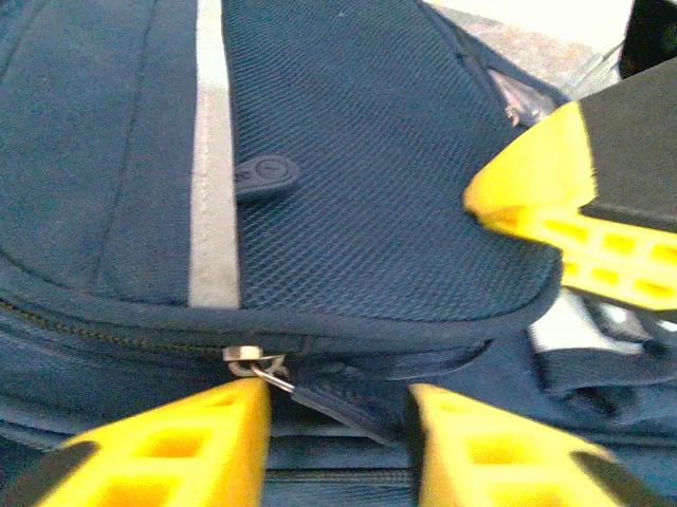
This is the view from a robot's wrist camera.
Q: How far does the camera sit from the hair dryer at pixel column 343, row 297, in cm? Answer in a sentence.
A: I can't see the hair dryer here.
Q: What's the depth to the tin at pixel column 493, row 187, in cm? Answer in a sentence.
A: I don't see the tin anywhere in the frame.
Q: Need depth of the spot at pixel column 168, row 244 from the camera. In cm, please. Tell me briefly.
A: 9.2cm from the camera.
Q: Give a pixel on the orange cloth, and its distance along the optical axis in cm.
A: No orange cloth in view, so I can't say.
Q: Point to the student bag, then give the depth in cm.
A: column 360, row 202, 11.4cm
